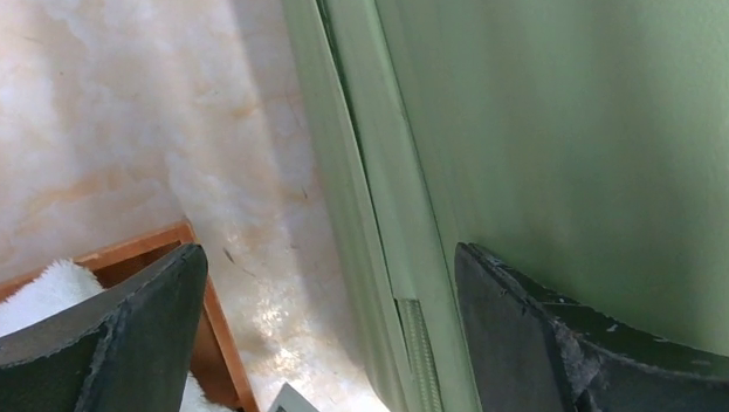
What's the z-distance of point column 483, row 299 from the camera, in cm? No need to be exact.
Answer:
13 cm.
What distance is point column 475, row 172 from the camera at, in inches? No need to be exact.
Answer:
6 in.
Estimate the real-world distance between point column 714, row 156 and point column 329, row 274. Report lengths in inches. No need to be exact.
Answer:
9 in.
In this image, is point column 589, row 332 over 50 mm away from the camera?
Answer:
Yes.
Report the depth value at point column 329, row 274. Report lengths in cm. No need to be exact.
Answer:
30 cm.
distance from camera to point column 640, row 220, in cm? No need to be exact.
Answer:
10 cm.
